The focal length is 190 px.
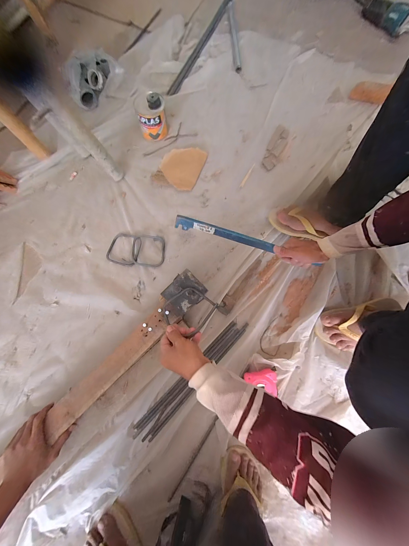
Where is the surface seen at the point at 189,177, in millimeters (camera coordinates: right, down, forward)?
(-50, -322, 650)

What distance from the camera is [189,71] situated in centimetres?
73.2

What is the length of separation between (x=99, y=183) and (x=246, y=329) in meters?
0.664

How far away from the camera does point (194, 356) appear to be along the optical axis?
0.342m

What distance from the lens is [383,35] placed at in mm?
790

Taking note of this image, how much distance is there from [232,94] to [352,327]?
90.3 centimetres

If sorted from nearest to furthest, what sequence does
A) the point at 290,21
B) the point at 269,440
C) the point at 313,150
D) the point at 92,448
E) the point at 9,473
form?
the point at 269,440
the point at 9,473
the point at 92,448
the point at 313,150
the point at 290,21

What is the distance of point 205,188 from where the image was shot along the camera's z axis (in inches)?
25.98

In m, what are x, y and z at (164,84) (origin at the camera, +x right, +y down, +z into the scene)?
(-0.153, -0.716, 0.732)

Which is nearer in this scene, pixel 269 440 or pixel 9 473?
pixel 269 440

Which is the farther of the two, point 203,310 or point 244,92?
point 244,92

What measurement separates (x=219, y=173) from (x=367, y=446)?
0.767m

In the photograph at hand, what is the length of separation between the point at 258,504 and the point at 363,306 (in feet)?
1.874

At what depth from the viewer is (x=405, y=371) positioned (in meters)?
0.425

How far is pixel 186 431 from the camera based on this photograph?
0.507 metres

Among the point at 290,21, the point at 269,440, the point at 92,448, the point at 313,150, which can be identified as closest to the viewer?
the point at 269,440

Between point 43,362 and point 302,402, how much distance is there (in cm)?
72.4

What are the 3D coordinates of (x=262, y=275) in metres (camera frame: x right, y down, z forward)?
(0.181, 0.009, 0.597)

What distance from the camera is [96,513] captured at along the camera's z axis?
46.1cm

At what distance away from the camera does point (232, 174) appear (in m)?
0.666

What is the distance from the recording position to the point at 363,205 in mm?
485

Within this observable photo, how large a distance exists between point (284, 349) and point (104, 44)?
139.9 centimetres

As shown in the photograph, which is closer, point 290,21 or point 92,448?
point 92,448
